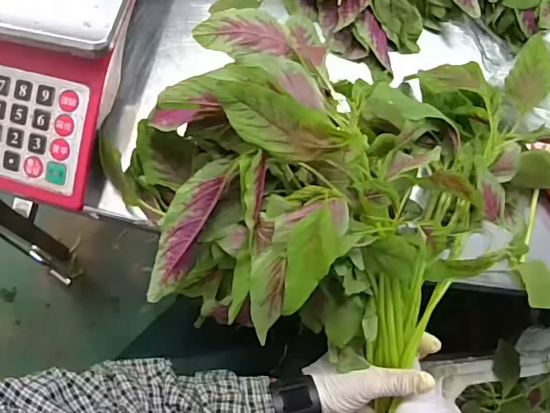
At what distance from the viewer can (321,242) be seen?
0.29 m

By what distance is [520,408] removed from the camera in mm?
698

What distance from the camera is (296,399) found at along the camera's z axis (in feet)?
1.22

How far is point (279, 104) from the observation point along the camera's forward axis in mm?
296

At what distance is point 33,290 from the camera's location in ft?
3.70

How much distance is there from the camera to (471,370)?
572 mm

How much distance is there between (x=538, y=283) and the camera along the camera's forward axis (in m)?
0.40

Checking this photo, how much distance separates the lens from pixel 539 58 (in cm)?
41.0
